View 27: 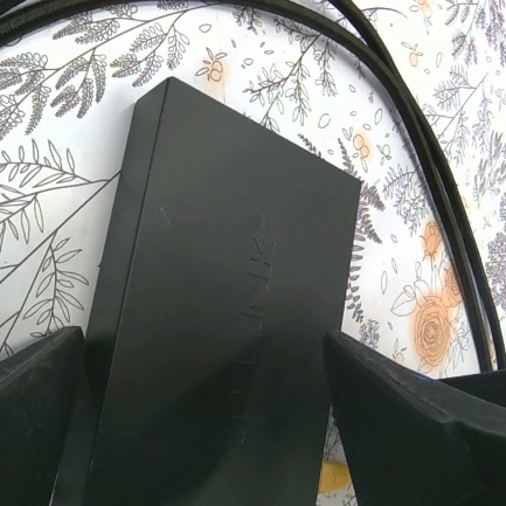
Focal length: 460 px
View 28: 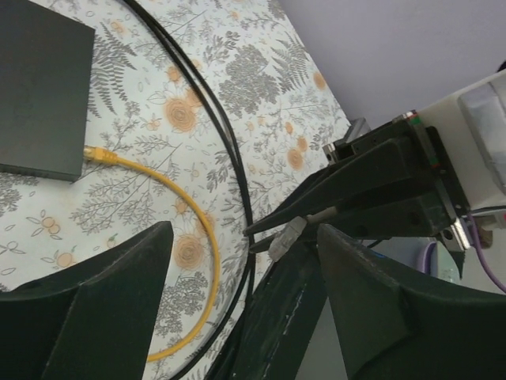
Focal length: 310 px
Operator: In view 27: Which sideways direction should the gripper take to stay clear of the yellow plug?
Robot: left
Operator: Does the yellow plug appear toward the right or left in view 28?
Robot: left
